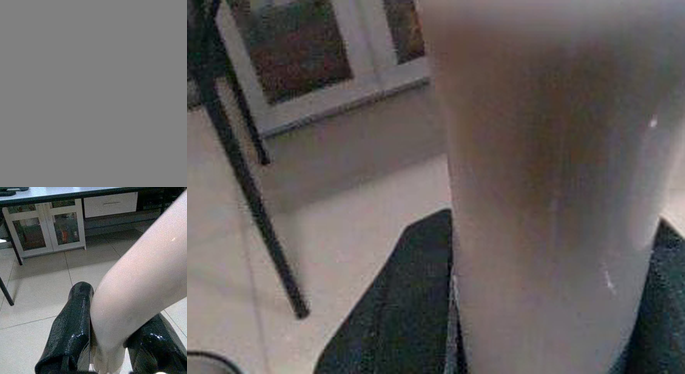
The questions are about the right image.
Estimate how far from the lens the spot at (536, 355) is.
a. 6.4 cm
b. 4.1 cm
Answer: a
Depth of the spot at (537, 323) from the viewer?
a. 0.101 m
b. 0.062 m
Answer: b
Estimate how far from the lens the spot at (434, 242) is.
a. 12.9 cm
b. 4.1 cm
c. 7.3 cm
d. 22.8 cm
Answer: c
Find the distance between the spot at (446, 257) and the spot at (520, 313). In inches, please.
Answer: 0.5 in
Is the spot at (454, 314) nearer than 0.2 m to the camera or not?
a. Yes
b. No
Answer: a
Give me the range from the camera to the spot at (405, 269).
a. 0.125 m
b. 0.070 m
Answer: b
